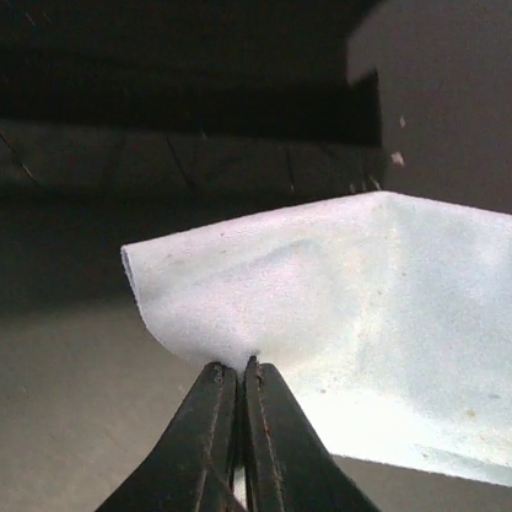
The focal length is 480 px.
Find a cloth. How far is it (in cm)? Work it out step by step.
Location: (429, 328)
Edge pixels: (355, 456), (403, 196)
Size in pixels = √((403 - 355)² + (456 - 196)²) = 264 px
True size ≈ 6.7 cm
Distance from the camera = focal length × true size / size in pixels = 480 × 6.7 / 264 = 12.2 cm
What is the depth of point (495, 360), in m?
0.11
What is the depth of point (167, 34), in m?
0.19
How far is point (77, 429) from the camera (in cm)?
16.4
